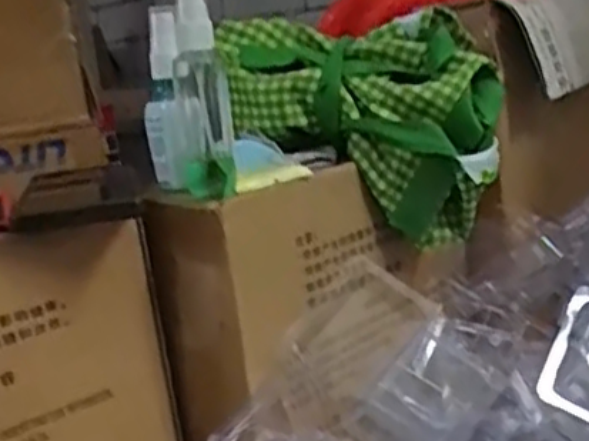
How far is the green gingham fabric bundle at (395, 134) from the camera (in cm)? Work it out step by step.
Edge pixels: (230, 100), (504, 100)
Actual size ≈ 20.3 cm
Size in the image = 504 − 230 = 274 px
Focal length ≈ 880 px
Distance from the camera = focal length × actual size ÷ size in the image = 880 × 20.3 ÷ 274 = 65.2 cm
